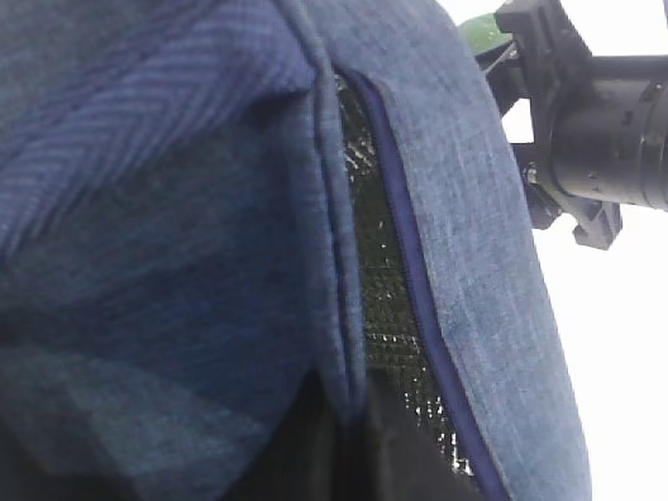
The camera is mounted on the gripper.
Find a blue bag and give the pixel. It may not be in the frame, in which case answer "skip".
Answer: (x=184, y=222)
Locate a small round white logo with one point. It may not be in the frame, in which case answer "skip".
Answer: skip
